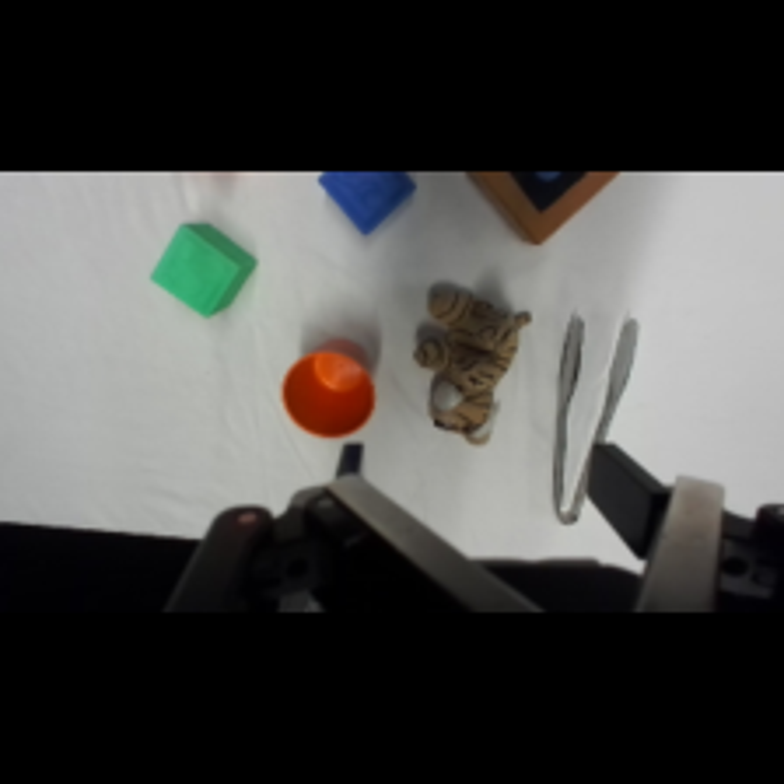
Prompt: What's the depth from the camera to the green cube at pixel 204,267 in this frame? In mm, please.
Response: Roughly 359 millimetres.

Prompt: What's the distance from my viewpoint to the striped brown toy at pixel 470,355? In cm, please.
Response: Roughly 38.6 centimetres.

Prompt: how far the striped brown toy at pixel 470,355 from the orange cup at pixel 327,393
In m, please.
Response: Roughly 0.152 metres.

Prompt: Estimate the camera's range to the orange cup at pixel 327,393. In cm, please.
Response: Roughly 43.7 centimetres.

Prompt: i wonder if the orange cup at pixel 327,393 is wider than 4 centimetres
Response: Yes.

